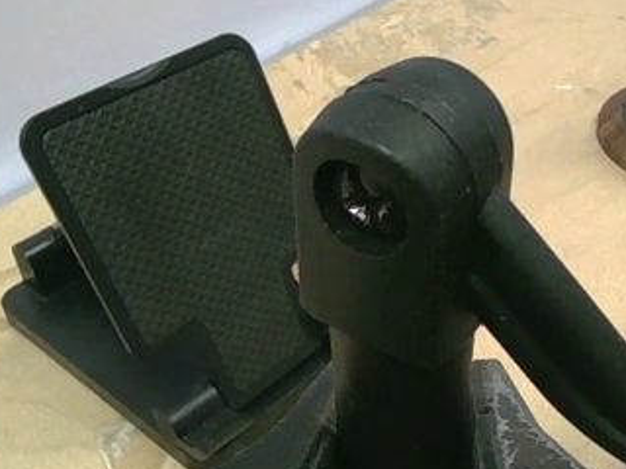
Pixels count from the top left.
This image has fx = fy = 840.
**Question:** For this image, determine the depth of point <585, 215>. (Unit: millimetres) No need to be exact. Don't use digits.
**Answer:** Three hundred sixteen millimetres.

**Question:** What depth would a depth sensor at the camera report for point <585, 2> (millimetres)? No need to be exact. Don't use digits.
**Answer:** Four hundred seventy-eight millimetres.

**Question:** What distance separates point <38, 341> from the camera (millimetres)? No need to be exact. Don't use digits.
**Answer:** Two hundred ninety-one millimetres.

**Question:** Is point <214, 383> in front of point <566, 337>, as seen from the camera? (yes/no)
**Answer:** No.

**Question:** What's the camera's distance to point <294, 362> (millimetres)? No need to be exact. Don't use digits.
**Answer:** Two hundred fifty-seven millimetres.

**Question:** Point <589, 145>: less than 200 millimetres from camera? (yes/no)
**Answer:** No.

